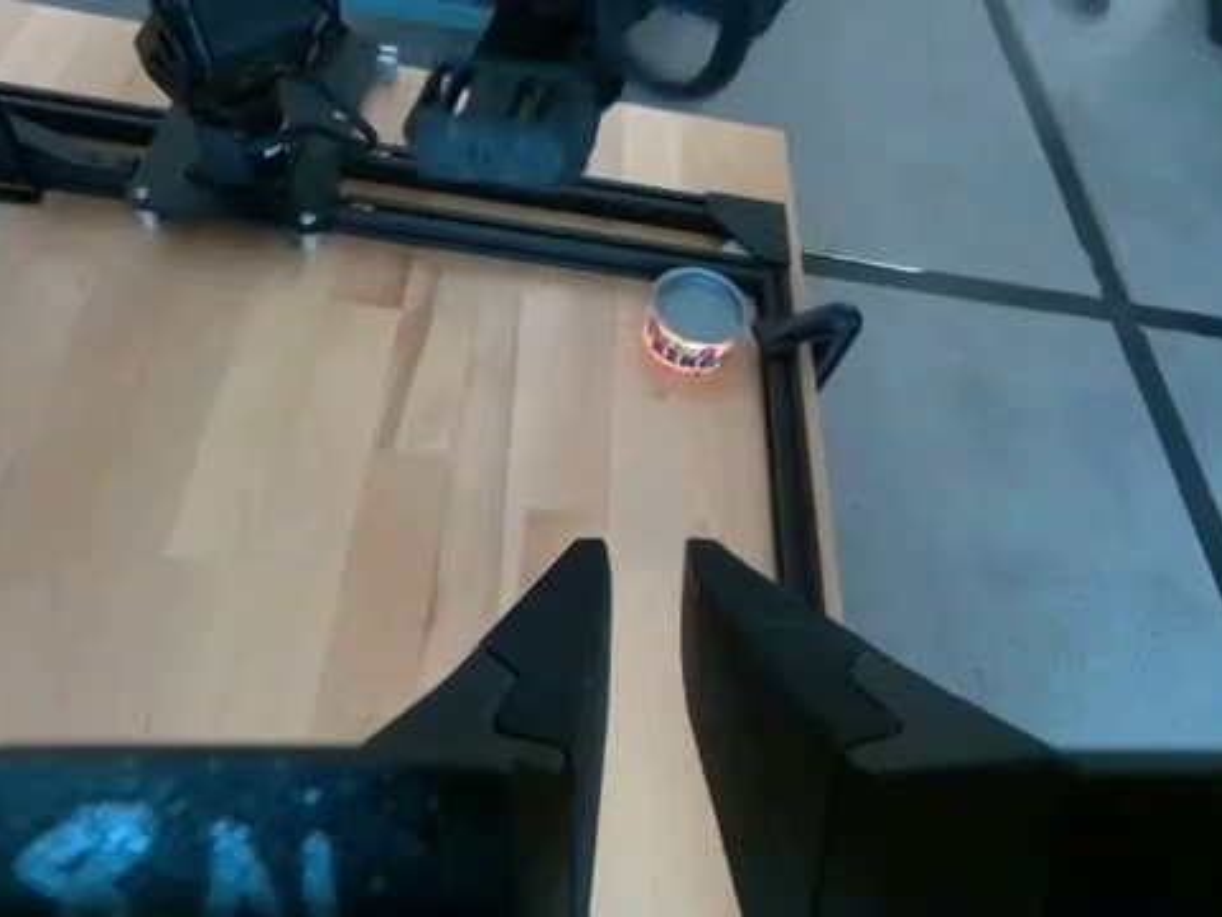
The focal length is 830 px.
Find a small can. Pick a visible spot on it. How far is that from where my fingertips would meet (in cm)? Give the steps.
Where the fingertips would meet: pixel (642, 591), depth ≈ 10.9 cm
Small can: pixel (698, 304), depth ≈ 53.9 cm
Ahead = object depth - fingertip depth = 53.9 - 10.9 = 43.0 cm
Right of the fingertips ≈ 7.8 cm
Down from the fingertips ≈ -11.4 cm
Straight-line distance = √(ahead² + right² + down²) = √(43.0² + 7.8² + (-11.4)²) = 45.2 cm
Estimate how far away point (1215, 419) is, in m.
1.79
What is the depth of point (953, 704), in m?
0.07
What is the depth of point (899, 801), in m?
0.06
